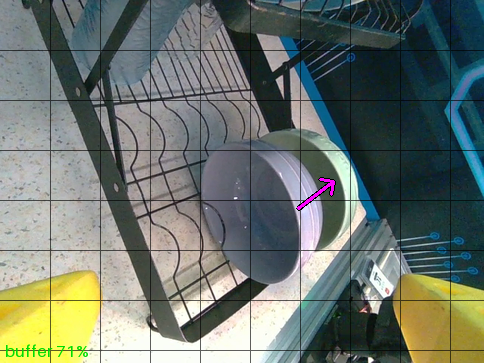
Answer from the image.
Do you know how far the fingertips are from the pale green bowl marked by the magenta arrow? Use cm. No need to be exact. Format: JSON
{"answer_cm": 23}
